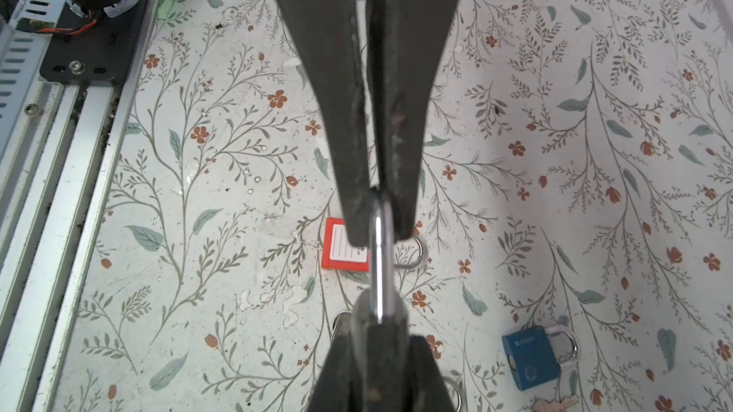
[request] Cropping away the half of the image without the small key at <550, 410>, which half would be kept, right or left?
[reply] right
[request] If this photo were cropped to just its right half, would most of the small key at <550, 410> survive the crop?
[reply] yes
